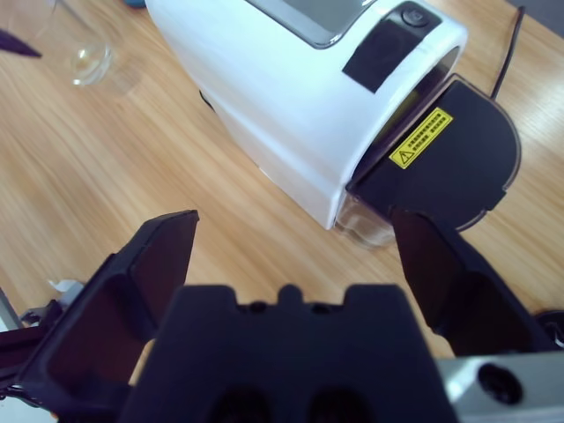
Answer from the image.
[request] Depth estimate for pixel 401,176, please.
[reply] Depth: 6.4 inches.
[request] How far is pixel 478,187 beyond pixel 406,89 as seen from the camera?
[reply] It's 1.5 inches farther away.
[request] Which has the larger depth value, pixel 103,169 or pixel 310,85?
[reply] That would be pixel 103,169.
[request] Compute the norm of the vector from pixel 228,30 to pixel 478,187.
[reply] Approximately 6.7 inches.
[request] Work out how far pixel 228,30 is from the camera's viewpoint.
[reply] Maybe 5.8 inches.
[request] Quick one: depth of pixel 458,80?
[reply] Somewhere near 6.6 inches.
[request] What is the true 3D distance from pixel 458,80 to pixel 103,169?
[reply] Approximately 17.1 inches.
